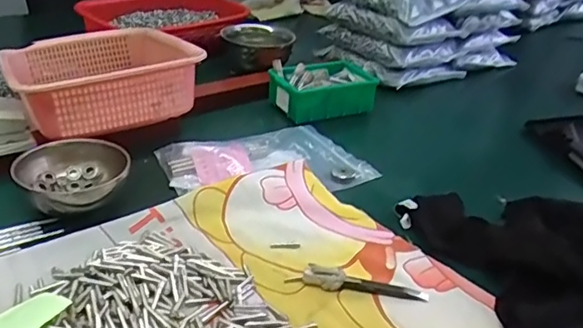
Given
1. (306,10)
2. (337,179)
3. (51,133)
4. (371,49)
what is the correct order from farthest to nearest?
(306,10) > (371,49) > (337,179) > (51,133)

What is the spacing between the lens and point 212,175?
0.631 metres

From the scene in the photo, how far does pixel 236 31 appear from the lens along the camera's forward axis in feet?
3.010

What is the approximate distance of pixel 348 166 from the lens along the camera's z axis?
68.5cm

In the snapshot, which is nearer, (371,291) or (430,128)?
(371,291)

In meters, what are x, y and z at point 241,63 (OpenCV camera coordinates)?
(-0.084, -0.167, 0.912)

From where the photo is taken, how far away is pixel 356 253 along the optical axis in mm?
516

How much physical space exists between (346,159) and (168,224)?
25.5 cm

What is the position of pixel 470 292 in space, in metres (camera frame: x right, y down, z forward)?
(0.159, 0.114, 0.487)

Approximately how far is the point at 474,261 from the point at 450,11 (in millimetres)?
528

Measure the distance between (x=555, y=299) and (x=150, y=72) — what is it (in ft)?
1.463

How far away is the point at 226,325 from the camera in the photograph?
426 mm

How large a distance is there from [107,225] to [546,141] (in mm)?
600

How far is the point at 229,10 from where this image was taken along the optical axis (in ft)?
3.330

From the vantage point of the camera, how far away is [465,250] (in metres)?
0.517

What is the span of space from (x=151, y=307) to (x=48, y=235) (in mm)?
144

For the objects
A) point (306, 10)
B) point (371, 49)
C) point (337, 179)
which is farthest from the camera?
point (306, 10)

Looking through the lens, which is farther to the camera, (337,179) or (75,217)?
(337,179)

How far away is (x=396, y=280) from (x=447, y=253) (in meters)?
0.068

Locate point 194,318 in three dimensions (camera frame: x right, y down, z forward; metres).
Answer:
(-0.077, 0.122, 0.434)

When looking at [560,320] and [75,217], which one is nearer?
[560,320]

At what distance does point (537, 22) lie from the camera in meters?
1.271

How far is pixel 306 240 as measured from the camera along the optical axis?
53.9cm
